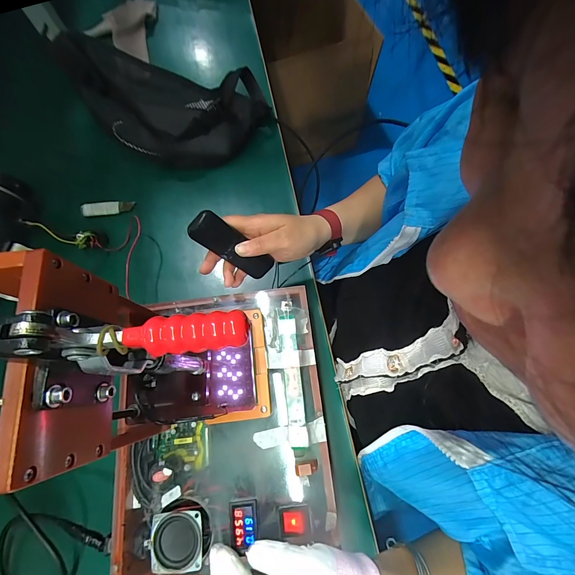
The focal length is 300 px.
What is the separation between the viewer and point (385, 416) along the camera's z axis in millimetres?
283

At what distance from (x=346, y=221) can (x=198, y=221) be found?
0.19 m

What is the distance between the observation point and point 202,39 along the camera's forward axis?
2.113ft

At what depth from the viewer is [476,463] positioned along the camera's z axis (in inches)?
7.28

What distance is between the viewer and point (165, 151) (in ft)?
1.68

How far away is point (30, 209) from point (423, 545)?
70.1cm

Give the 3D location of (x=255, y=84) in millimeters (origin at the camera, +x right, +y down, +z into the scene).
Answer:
(-62, -391, 575)

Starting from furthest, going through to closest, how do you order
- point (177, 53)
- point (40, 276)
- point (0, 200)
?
point (177, 53) > point (0, 200) > point (40, 276)

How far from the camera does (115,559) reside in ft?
1.01

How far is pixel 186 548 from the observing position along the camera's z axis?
30.7 centimetres

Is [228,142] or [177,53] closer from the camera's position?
[228,142]

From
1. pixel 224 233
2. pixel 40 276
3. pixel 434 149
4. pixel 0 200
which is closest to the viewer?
pixel 40 276

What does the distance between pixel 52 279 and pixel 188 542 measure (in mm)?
300

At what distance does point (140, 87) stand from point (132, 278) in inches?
11.48

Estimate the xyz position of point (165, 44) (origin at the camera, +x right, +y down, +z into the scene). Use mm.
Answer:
(-282, -561, 690)

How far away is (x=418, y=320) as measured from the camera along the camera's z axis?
254 millimetres

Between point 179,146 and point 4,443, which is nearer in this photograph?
point 4,443

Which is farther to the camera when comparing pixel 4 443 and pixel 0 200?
pixel 0 200

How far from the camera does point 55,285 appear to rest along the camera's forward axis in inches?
7.25

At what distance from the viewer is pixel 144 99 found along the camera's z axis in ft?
1.53

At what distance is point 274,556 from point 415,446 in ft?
0.50

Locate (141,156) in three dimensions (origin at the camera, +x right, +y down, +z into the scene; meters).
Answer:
(-0.246, -0.221, 0.504)

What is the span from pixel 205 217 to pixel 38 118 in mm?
439
